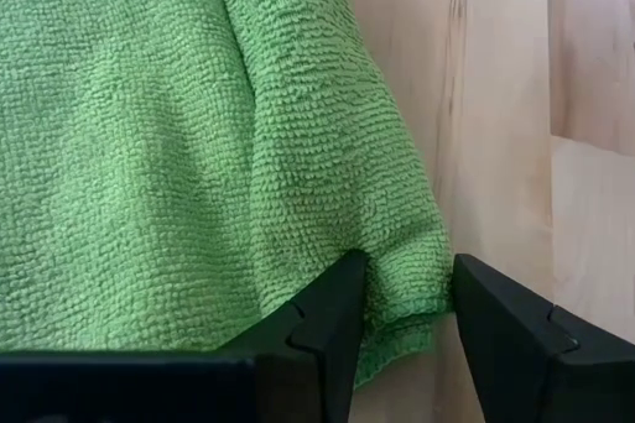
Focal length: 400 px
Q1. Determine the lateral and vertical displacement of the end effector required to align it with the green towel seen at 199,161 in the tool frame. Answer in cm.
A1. 5.7 cm to the left, then 3.0 cm up

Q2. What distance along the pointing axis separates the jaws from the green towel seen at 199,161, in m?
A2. 0.005 m

